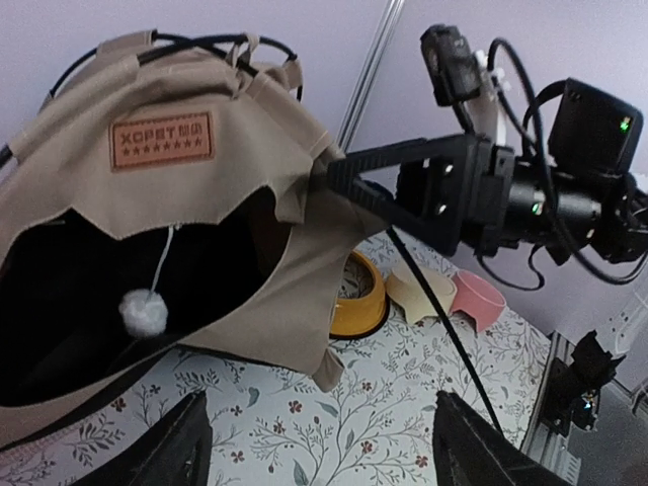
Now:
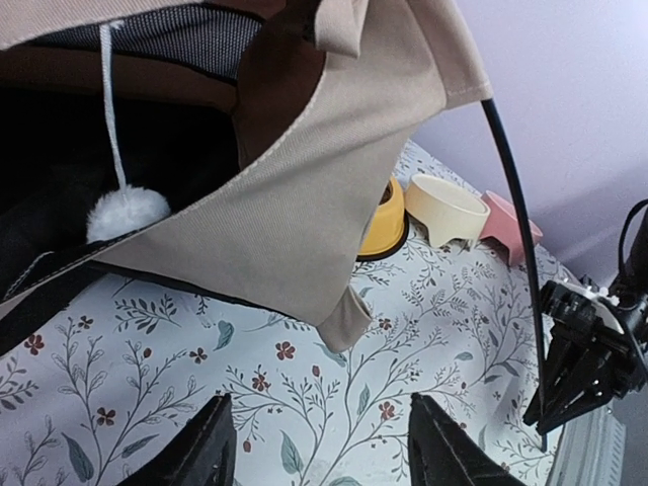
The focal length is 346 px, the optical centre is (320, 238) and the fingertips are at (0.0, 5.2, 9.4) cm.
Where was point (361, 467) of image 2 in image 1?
[348, 483]
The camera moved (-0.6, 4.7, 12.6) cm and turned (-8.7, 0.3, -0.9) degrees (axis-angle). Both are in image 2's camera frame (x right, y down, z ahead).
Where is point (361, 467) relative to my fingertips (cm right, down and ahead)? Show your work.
Same point in image 1: (348, 483)
Lens distortion: too large to triangulate
Estimated depth ≈ 21.0 cm
Right of the camera ≈ 2.9 cm
Down from the camera ≈ 16.4 cm
From the fingertips = (right, down, depth) − fingertips = (2.9, 16.4, 21.0) − (0.0, 5.2, 9.4) = (2.9, 11.2, 11.6) cm
If I closed now, would that point be between the fingertips? no
